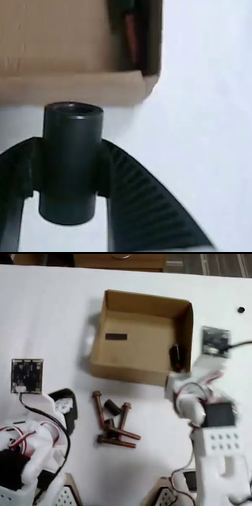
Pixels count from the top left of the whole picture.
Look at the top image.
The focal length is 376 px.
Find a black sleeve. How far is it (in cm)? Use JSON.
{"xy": [70, 148], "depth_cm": 12.6}
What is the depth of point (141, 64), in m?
0.229
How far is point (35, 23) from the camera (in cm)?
24.7
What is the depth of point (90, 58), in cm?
23.8
